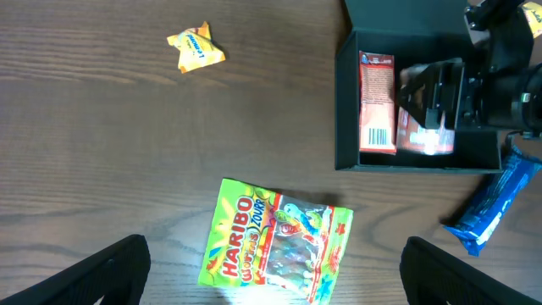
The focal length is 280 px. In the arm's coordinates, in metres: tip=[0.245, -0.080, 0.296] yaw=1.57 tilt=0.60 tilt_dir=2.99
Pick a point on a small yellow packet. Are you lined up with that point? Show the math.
Small yellow packet: pixel (201, 54)
Spot straight below the gripper: (250, 206)
Offset right in the image ≈ -0.071 m
Offset up in the image ≈ 0.208 m
Image right, in the arm's axes = (cos(yaw), sin(yaw)) = (cos(1.57), sin(1.57)) = (0.001, 1.000)
Image up, in the arm's axes = (-sin(yaw), cos(yaw)) = (-1.000, 0.001)
Move = offset right × image right + offset up × image up = -0.071 × (0.001, 1.000) + 0.208 × (-1.000, 0.001) = (-0.208, -0.071) m
Target = tip + move = (0.245, -0.080) + (-0.208, -0.071) = (0.037, -0.151) m
Distance to move = √((-0.208)² + (-0.071)²) = 0.220 m
Lined up (within 0.02 m)? 0.220 ≥ 0.02, so no
